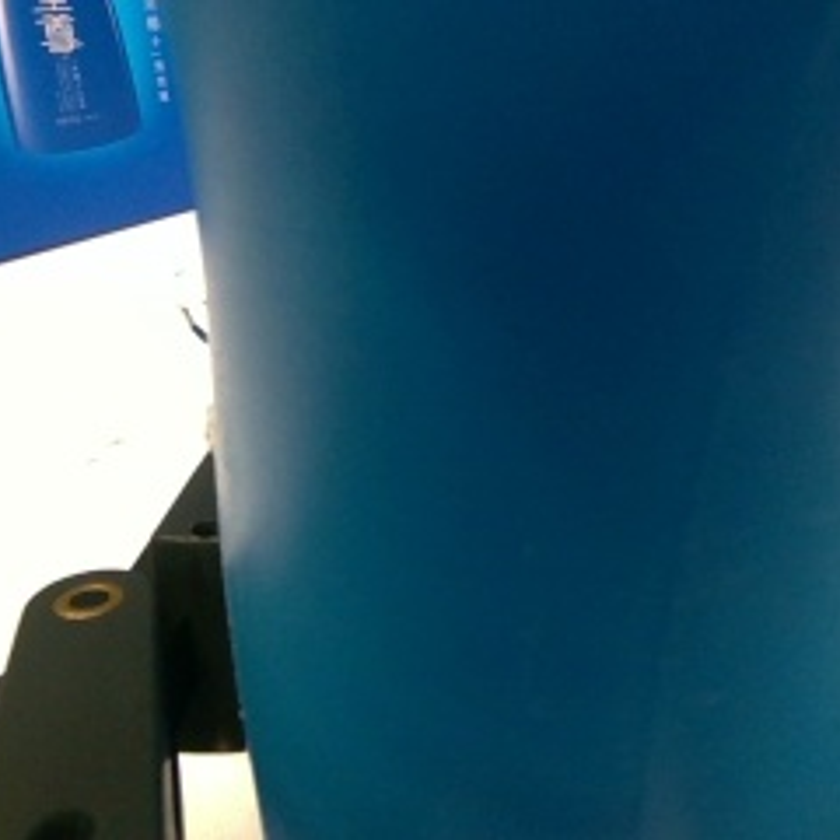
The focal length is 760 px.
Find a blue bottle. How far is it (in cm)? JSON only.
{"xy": [64, 61], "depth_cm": 36.1}
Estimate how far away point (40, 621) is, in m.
0.07
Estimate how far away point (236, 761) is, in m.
0.13
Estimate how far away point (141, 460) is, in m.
0.23
